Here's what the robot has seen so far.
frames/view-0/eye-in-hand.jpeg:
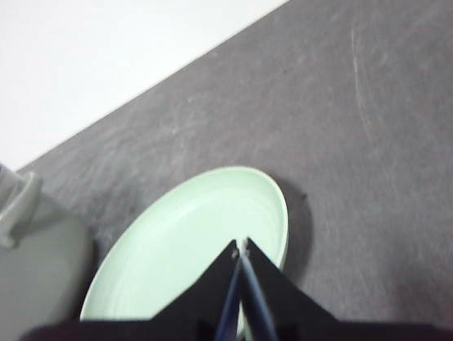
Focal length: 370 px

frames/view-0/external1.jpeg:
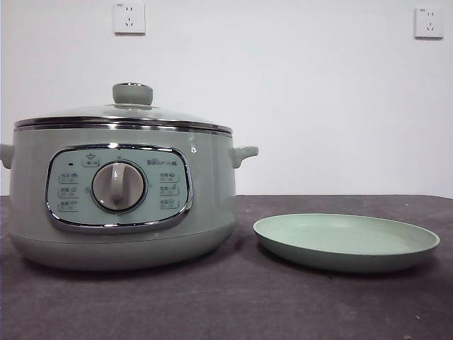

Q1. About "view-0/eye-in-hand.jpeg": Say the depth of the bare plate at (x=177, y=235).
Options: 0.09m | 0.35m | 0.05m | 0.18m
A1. 0.35m

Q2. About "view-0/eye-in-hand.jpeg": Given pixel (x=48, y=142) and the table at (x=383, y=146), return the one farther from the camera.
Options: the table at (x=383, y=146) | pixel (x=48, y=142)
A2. pixel (x=48, y=142)

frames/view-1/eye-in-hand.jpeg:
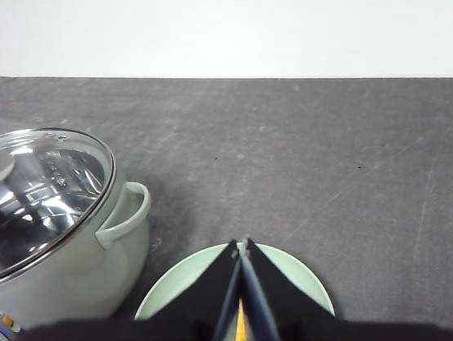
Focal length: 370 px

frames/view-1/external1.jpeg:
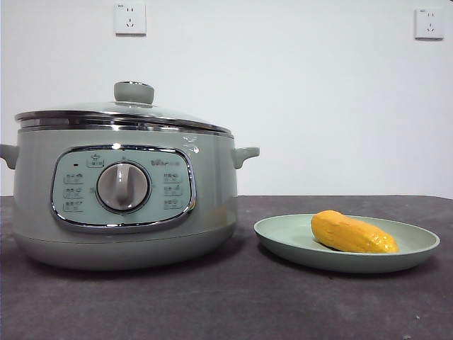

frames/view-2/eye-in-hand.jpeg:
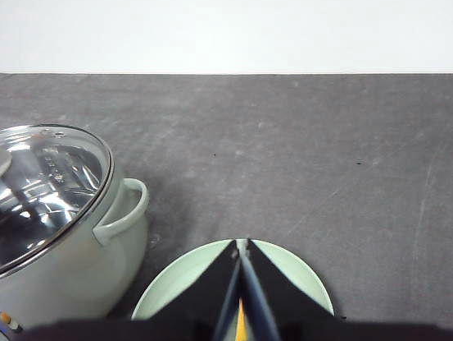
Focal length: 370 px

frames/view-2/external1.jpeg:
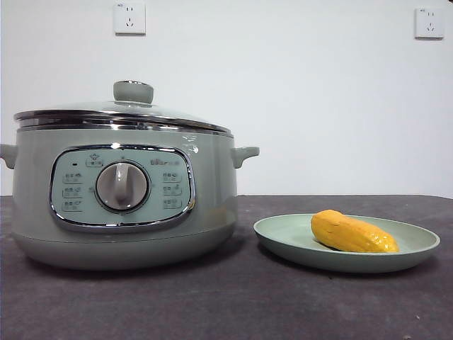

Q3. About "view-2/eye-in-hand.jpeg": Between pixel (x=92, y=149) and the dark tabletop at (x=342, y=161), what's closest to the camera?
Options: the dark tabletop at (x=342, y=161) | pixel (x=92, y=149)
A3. pixel (x=92, y=149)

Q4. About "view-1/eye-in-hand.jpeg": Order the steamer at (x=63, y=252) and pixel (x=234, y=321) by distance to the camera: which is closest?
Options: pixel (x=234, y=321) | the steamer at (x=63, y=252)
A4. pixel (x=234, y=321)

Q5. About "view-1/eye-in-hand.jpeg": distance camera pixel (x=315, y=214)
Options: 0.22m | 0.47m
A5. 0.47m

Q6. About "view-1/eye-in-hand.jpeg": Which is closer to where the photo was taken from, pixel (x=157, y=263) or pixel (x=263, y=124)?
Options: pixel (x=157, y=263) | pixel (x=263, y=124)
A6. pixel (x=157, y=263)

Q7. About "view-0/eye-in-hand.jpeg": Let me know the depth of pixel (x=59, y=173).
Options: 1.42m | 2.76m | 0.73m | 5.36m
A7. 0.73m

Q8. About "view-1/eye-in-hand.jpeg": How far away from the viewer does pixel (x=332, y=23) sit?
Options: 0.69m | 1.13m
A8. 0.69m

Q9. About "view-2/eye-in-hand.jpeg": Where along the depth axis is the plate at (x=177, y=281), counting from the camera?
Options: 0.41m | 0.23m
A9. 0.41m

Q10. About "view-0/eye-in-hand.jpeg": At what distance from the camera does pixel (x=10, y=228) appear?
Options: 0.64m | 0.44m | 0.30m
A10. 0.30m

